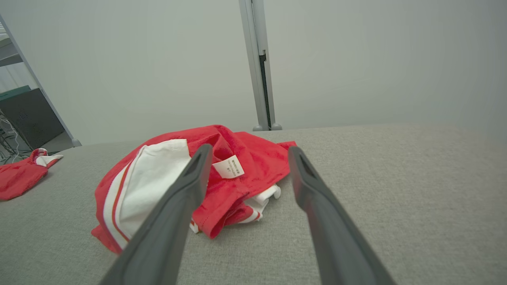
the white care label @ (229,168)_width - 1.1 in
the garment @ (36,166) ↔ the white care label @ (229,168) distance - 18.3 in
